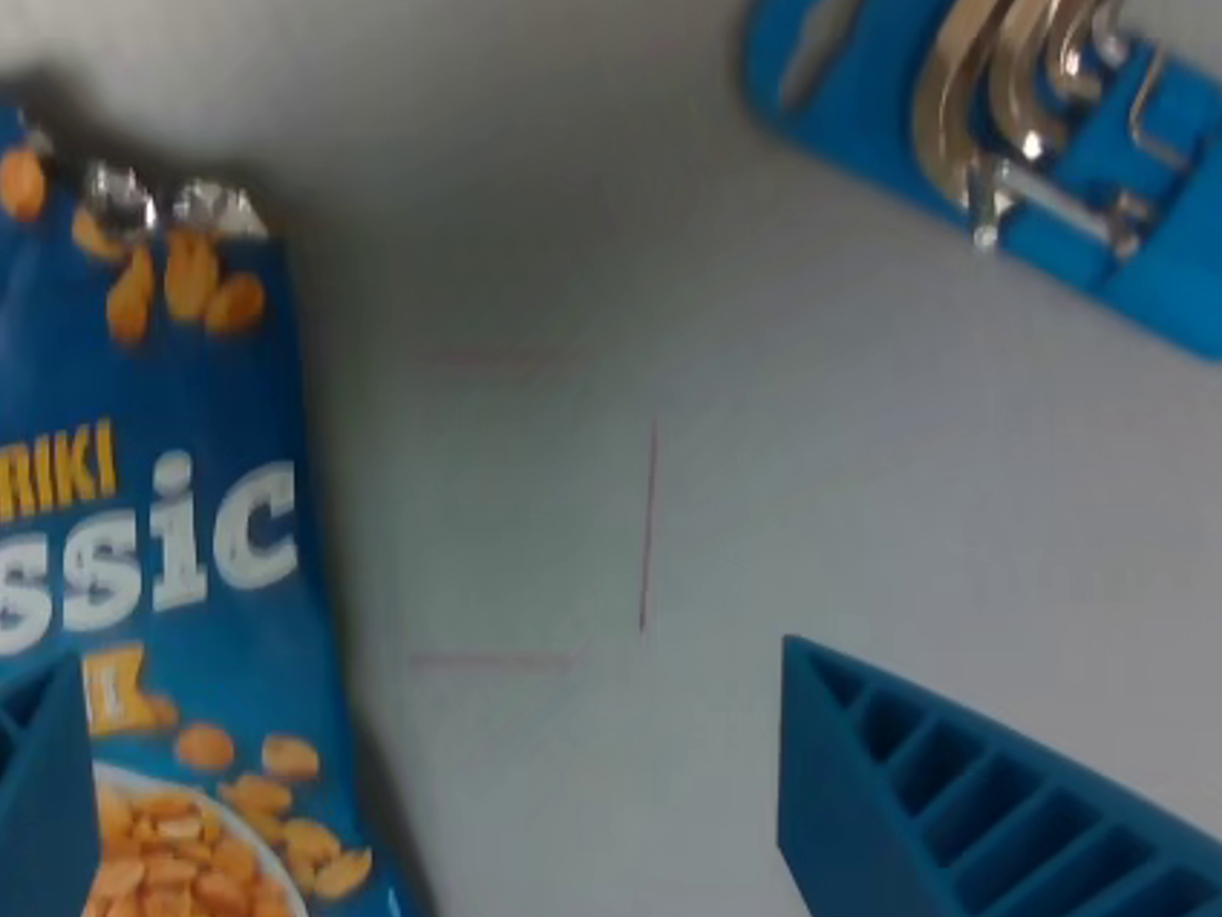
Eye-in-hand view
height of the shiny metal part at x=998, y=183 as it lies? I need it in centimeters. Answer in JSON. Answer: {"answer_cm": 4.0}
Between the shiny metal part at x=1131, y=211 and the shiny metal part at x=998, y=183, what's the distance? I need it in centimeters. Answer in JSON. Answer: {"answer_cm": 2.5}
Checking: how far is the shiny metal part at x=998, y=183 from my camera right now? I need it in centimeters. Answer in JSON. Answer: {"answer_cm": 32.3}
